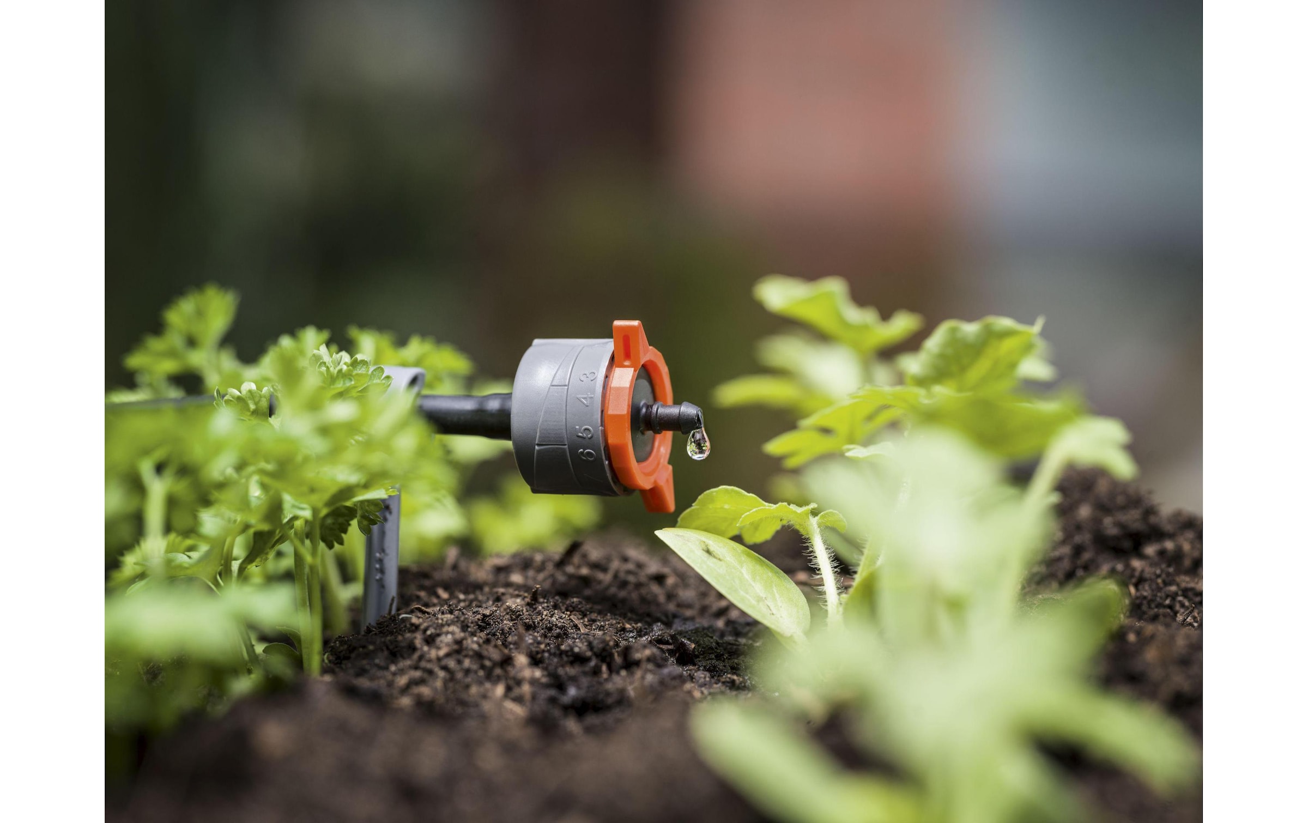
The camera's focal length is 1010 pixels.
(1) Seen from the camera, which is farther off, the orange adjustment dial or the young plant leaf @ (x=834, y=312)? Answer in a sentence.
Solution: As for the orange adjustment dial and the young plant leaf @ (x=834, y=312), the farther away is the young plant leaf.
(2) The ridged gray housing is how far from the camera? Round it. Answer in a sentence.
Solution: Measured from the camera, the ridged gray housing is 14 centimeters away.
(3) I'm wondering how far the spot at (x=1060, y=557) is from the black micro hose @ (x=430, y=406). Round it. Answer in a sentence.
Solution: Taking depth into account, the black micro hose @ (x=430, y=406) and the spot at (x=1060, y=557) are 11 centimeters apart.
